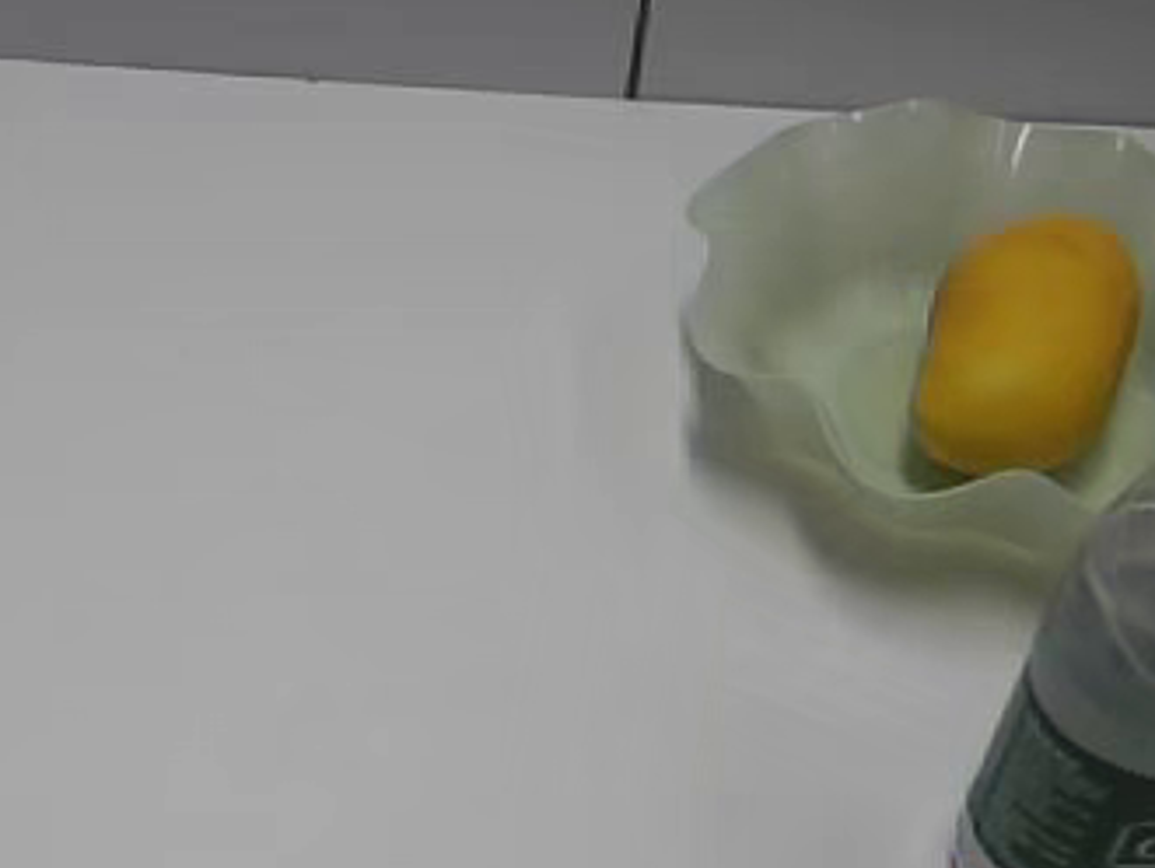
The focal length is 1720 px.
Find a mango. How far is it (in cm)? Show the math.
Pixel: (1034, 320)
Edges: (932, 325), (1120, 366)
Size in pixels = √((1120 − 932)² + (366 − 325)²) = 192 px
Real size ≈ 5.8 cm
Depth = focal length × real size ÷ size in pixels = 1720 × 5.8 ÷ 192 = 52.0 cm
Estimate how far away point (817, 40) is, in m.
0.696
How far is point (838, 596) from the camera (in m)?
0.512
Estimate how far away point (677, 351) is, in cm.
59.0
